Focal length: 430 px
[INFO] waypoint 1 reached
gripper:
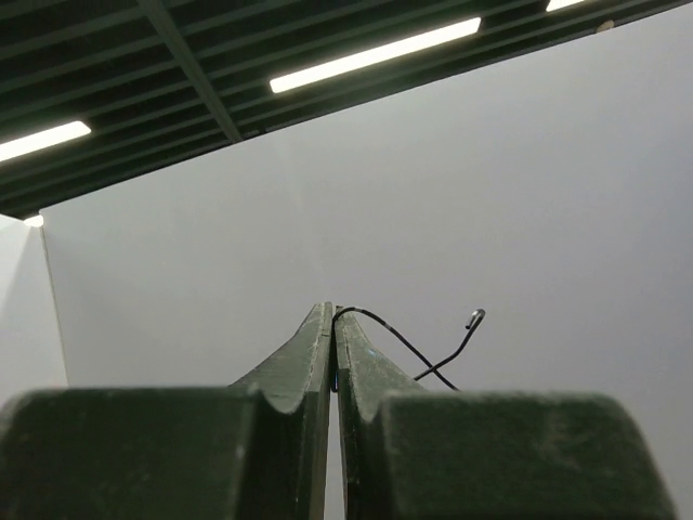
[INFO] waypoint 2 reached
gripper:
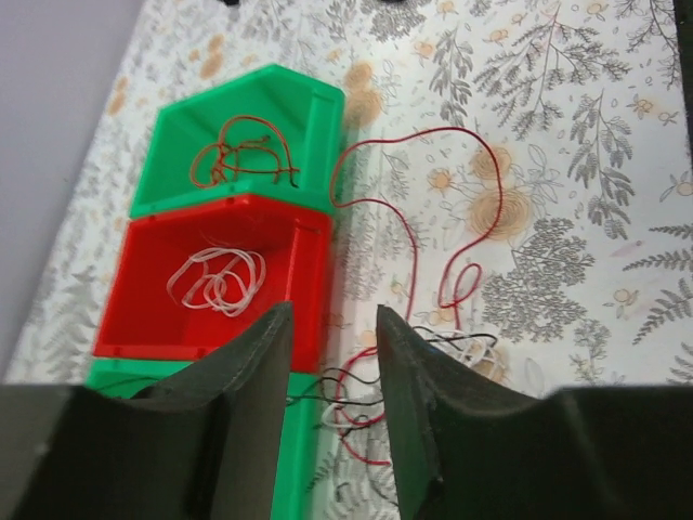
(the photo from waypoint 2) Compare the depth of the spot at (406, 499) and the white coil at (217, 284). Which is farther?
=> The white coil at (217, 284)
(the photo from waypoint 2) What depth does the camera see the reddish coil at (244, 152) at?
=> About 0.44 m
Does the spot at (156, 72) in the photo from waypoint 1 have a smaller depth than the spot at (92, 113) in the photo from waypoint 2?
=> No
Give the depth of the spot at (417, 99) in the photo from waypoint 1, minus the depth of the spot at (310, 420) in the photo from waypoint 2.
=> 0.35 m
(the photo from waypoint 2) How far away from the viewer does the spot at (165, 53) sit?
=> About 0.62 m
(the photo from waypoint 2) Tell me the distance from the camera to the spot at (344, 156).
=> About 0.37 m
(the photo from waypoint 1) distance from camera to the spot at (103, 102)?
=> About 2.08 m
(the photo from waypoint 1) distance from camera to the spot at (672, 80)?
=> About 0.61 m
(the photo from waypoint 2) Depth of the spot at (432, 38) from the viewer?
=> About 0.38 m
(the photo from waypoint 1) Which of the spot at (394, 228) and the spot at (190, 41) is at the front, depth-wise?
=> The spot at (394, 228)
